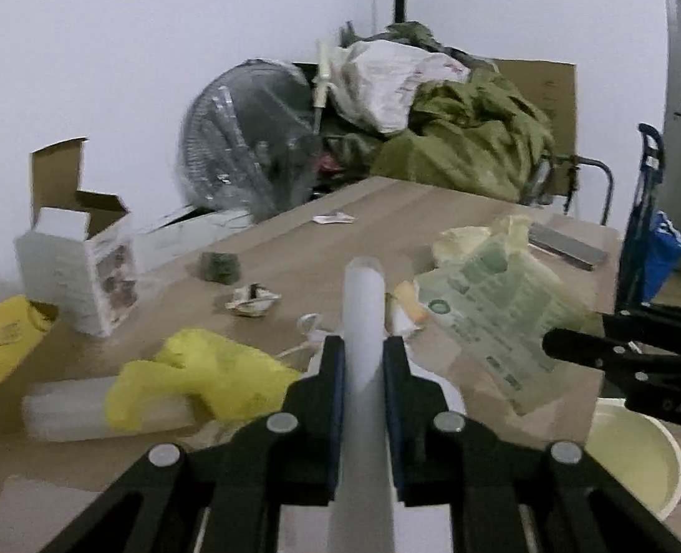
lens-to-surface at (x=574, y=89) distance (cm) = 153.8
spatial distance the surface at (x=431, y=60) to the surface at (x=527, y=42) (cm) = 100.4
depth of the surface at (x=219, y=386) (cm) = 28.3
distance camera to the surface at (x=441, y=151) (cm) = 86.7
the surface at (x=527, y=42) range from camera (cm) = 157.6
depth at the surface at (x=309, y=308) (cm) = 45.3
